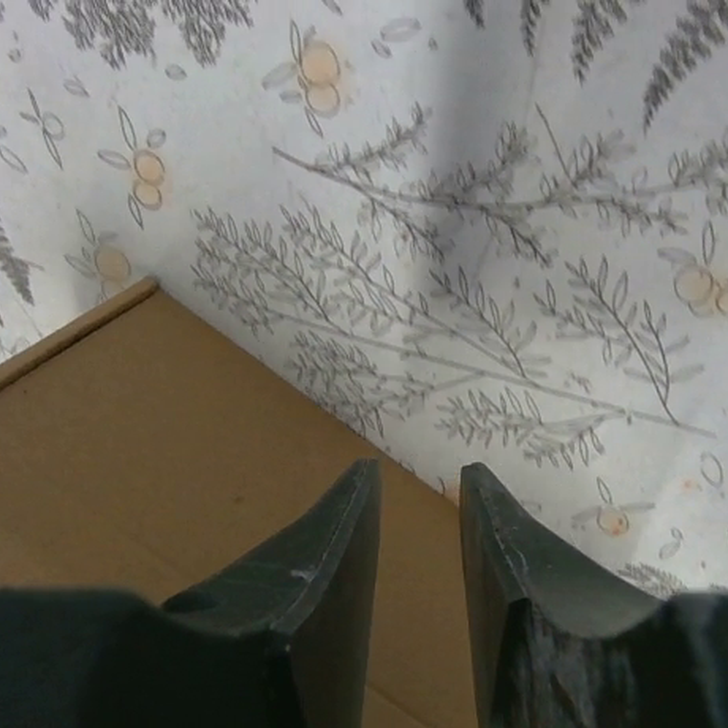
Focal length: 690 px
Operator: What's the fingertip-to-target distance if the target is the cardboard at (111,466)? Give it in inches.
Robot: 3.0
